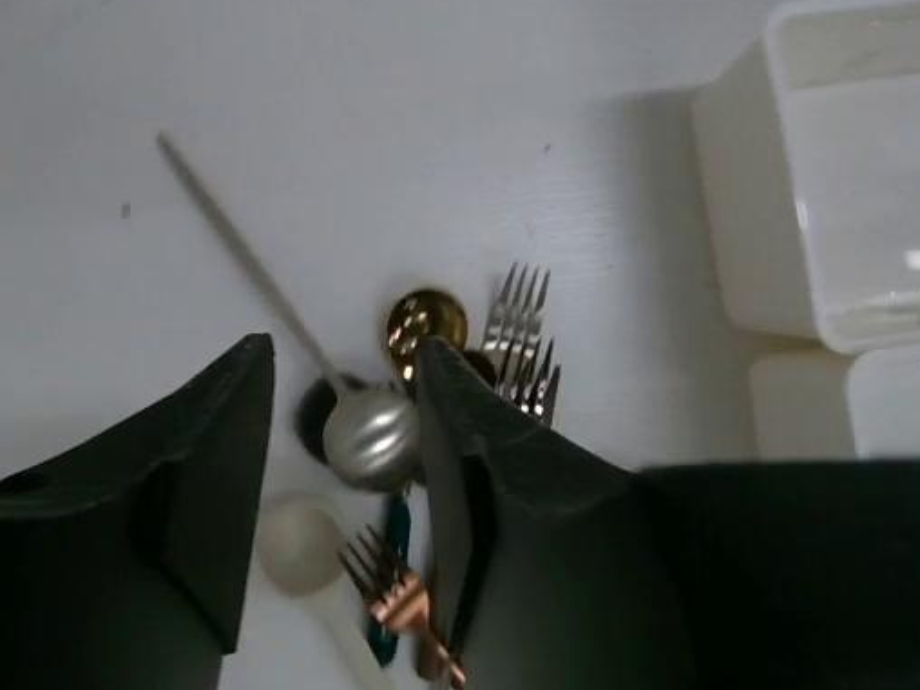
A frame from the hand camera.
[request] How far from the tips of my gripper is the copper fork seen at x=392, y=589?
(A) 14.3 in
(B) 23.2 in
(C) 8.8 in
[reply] (C) 8.8 in
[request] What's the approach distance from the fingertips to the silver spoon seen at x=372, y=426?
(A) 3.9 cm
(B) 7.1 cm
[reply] (B) 7.1 cm
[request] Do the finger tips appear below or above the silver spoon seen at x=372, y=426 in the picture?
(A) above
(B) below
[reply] (A) above
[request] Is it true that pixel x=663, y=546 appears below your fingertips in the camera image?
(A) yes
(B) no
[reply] (A) yes
